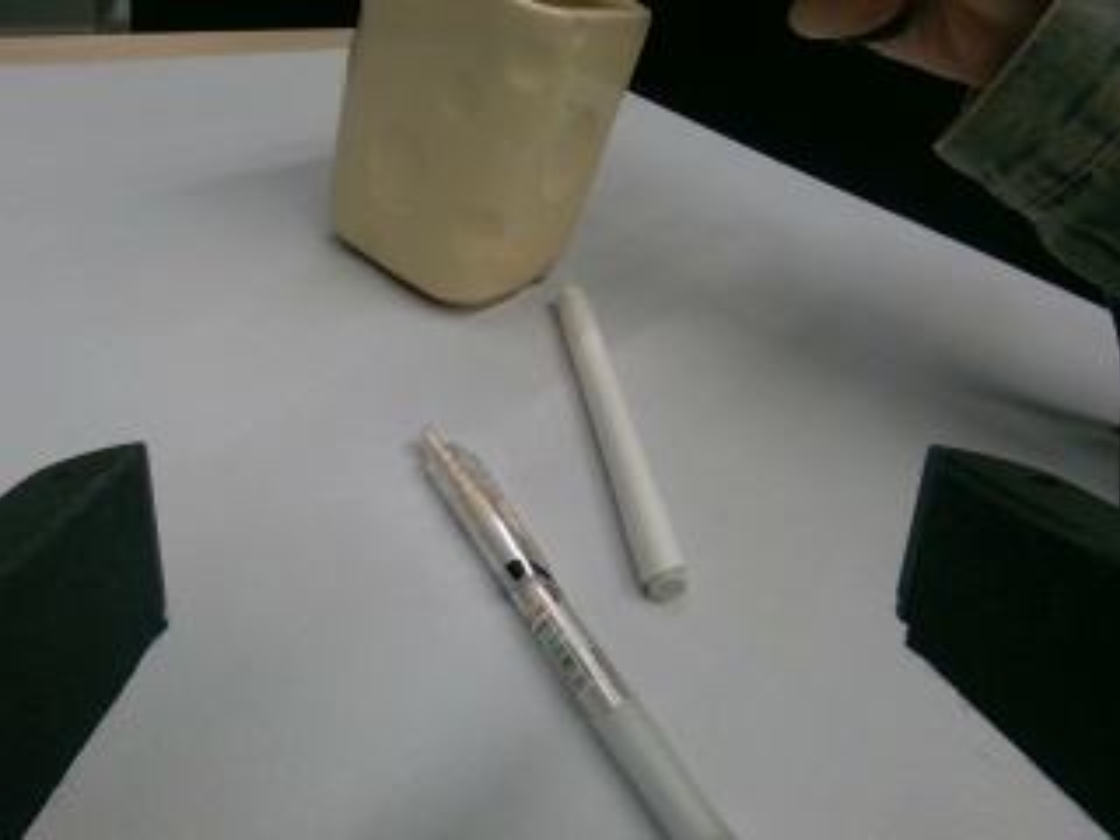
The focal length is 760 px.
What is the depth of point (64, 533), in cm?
7.0
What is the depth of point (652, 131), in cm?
54.3
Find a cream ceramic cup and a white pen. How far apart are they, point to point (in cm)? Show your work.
Cream ceramic cup: at (484, 85), depth ~ 23.5 cm
White pen: at (638, 747), depth ~ 16.3 cm
Offset across the image ~ 17.7 cm
Depth offset = 23.5 - 16.3 = 7.2 cm
Distance = sqrt(offset across the image**2 + depth offset**2) = sqrt(17.7**2 + 7.2**2) = 19.1 cm
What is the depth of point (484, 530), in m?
0.20
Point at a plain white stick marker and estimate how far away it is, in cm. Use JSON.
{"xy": [635, 488], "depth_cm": 22.4}
